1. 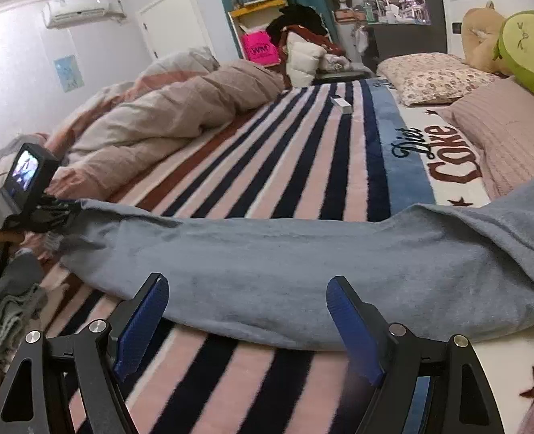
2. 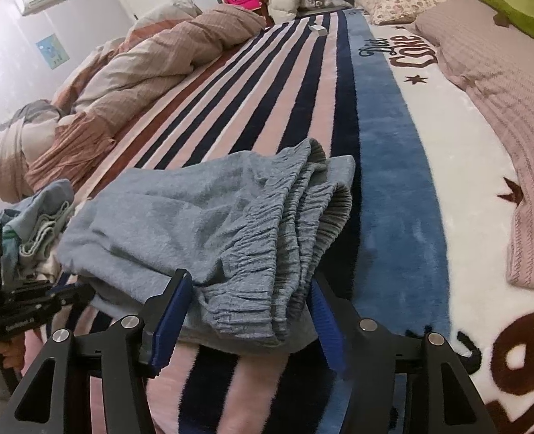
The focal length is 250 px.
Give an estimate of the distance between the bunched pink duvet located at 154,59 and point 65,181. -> 491mm
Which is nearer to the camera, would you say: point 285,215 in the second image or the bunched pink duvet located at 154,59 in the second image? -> Point 285,215 in the second image
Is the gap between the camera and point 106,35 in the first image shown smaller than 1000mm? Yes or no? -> No
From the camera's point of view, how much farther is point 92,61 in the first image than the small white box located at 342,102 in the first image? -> 1186mm
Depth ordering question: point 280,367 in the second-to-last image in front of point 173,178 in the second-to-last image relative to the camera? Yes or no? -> Yes
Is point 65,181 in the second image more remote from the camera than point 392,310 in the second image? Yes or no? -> Yes
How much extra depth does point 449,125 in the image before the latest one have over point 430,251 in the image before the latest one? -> 220mm
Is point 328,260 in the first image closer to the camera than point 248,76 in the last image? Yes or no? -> Yes
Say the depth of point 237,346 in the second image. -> 137mm
